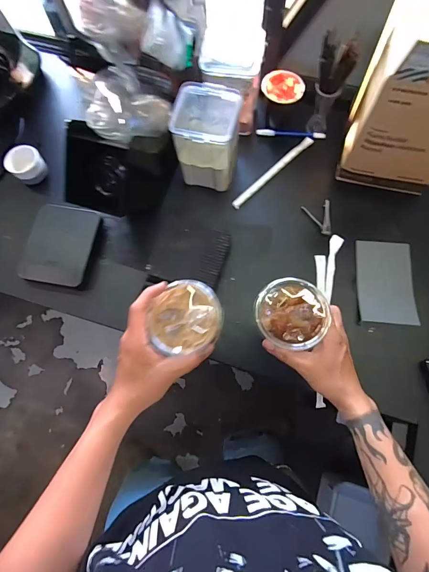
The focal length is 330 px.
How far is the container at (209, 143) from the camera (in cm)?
65.0
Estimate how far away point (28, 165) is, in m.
0.67
